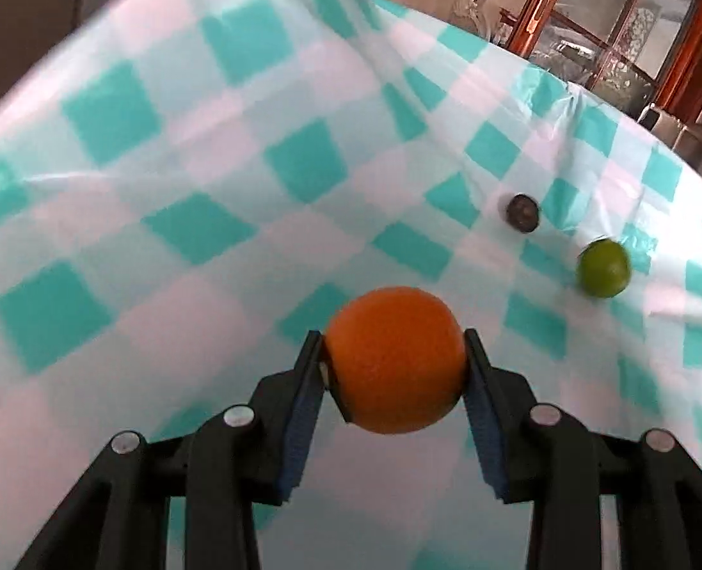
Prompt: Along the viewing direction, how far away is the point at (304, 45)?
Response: 26.3 cm or so.

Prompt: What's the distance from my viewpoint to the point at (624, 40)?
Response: About 108.2 cm.

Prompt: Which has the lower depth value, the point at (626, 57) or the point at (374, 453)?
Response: Looks like the point at (374, 453).

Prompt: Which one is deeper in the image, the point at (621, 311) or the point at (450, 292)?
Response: The point at (621, 311) is farther.

